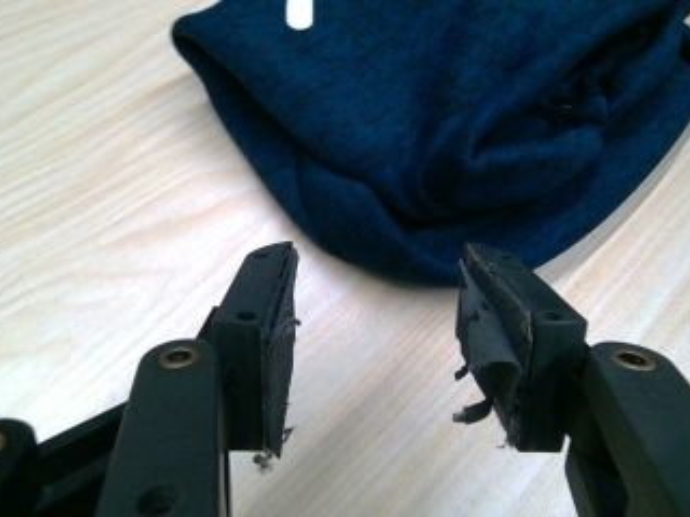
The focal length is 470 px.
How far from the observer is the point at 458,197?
0.529 ft

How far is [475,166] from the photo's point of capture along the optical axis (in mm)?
154

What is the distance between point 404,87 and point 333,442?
5.10 inches

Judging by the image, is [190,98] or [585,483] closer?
[585,483]

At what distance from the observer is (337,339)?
15.9 cm

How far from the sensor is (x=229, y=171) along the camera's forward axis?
0.20 m

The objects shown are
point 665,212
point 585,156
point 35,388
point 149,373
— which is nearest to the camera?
point 149,373

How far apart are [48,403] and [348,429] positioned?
0.09 m

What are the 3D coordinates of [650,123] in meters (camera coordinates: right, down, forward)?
(0.133, -0.059, 0.204)

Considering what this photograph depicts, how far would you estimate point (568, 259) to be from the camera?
18.1 centimetres

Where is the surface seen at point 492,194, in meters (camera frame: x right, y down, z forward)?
(0.051, -0.022, 0.162)

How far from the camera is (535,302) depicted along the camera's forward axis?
0.08 m

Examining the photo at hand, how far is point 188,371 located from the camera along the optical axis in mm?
67

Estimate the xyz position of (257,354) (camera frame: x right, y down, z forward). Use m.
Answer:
(-0.014, 0.015, 0.073)

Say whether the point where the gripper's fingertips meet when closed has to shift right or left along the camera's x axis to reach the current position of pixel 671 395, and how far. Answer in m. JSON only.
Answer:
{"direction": "right", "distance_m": 0.035}

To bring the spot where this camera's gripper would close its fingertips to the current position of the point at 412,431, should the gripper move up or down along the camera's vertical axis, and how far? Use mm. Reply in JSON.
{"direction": "down", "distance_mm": 46}

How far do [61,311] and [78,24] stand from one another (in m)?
0.17

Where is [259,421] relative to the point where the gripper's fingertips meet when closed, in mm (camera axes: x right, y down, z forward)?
(-22, 19, -38)

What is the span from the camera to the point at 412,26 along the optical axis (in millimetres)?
190

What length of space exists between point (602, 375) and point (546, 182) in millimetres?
112

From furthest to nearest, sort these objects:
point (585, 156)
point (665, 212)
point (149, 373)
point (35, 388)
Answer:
point (665, 212), point (585, 156), point (35, 388), point (149, 373)

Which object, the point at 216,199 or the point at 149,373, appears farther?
the point at 216,199

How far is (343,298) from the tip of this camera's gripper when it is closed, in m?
0.06

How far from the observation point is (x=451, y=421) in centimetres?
14.6

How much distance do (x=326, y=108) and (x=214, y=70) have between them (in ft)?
0.21

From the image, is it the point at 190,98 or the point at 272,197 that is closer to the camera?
the point at 272,197

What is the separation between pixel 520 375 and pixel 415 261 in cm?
8.2
